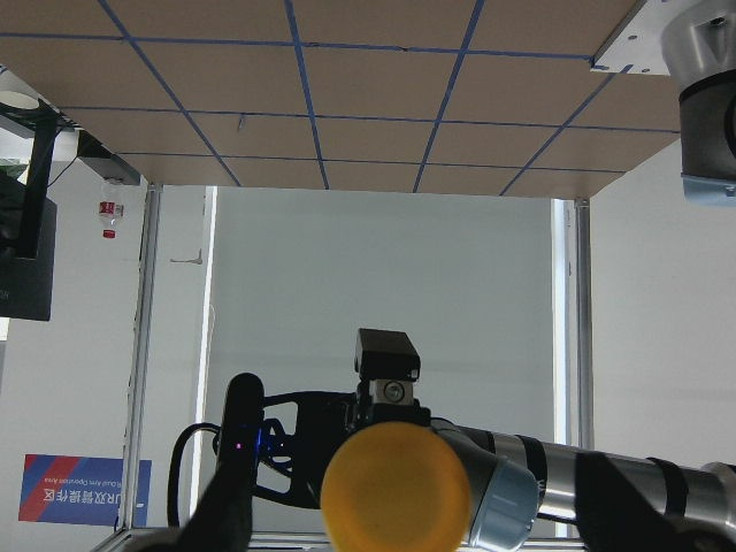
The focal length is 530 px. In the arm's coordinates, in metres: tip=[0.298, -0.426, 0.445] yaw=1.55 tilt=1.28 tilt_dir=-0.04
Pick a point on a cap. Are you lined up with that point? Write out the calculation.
Cap: pixel (395, 485)
Going straight down, the gripper lands: above the image
Error right in the image ≈ -0.005 m
Error up in the image ≈ -0.004 m
Image right, in the arm's axes = (cos(yaw), sin(yaw)) = (cos(1.55), sin(1.55)) = (0.021, 1.000)
Image up, in the arm's axes = (-sin(yaw), cos(yaw)) = (-1.000, 0.021)
Move = error right × image right + error up × image up = -0.005 × (0.021, 1.000) + (-0.004) × (-1.000, 0.021) = (0.004, -0.005) m
New position = tip + move = (0.298, -0.426) + (0.004, -0.005) = (0.302, -0.431) m
Distance to move = √(0.004² + (-0.005)²) = 0.006 m
Lined up (within 0.02 m)? 0.006 < 0.02, so yes
